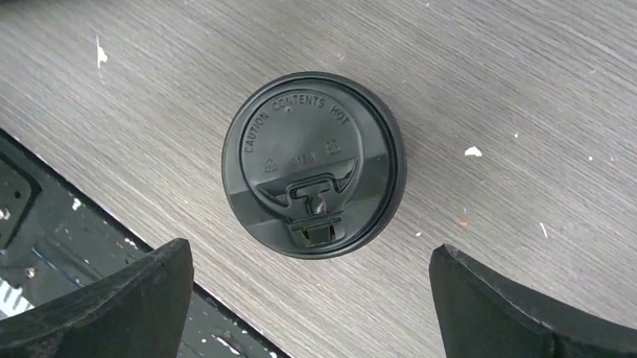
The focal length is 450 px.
The width of the black lid is nine centimetres.
The camera is separated from the black lid by twenty centimetres.
